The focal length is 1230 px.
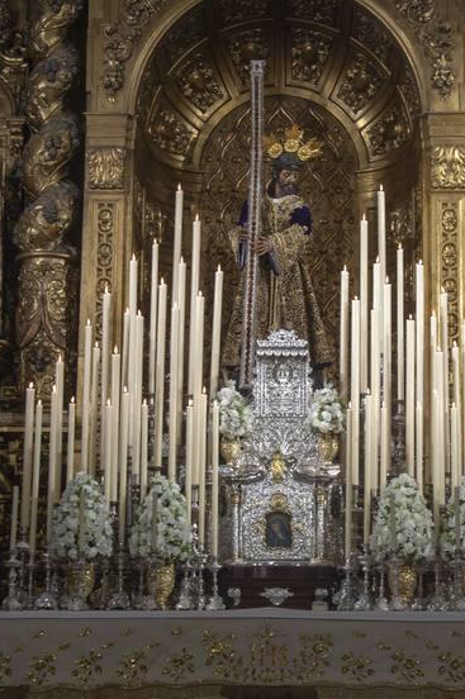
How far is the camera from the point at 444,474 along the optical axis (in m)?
7.83

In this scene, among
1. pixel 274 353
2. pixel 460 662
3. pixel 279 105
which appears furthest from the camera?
pixel 279 105

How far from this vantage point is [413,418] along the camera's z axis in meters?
7.86

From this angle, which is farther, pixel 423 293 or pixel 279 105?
pixel 279 105

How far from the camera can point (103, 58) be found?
986 cm

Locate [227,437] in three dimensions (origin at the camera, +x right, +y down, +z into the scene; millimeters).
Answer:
(-36, 616, 8561)

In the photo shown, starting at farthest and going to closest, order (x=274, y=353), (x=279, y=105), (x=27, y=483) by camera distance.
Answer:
(x=279, y=105), (x=274, y=353), (x=27, y=483)

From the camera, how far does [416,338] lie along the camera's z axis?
26.2 ft

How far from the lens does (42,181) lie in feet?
31.6

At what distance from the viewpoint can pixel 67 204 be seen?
9485 mm

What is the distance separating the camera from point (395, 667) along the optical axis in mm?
5987

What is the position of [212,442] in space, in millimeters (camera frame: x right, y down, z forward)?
(-132, 606, 7973)

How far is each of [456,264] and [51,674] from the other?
4.69 meters

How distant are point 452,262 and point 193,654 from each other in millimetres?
4281

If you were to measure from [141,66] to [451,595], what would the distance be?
4.98m

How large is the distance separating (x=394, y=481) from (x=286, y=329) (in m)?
2.20

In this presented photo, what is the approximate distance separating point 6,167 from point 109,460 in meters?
3.46

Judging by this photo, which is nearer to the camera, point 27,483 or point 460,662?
point 460,662

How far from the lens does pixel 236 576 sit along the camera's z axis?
830cm

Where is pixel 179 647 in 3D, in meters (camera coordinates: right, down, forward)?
(-0.27, 1.49, 6.07)

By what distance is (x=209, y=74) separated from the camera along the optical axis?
1091 centimetres

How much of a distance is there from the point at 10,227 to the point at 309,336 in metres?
2.52

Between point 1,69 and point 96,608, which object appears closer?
point 96,608
